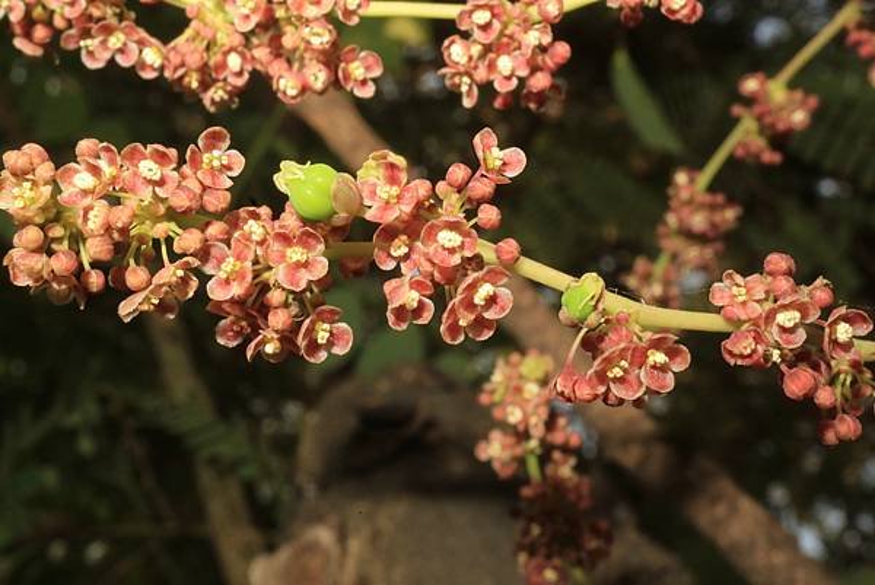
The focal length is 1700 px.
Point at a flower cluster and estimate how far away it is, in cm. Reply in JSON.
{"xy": [442, 238], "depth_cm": 16.4}
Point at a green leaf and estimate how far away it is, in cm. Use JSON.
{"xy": [642, 107], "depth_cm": 33.6}
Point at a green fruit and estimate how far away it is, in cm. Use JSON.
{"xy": [308, 188], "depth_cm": 16.2}
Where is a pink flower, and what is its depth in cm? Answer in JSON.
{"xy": [391, 191], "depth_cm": 16.6}
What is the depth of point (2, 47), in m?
0.36
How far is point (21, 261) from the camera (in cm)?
16.4
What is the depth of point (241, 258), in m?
0.17
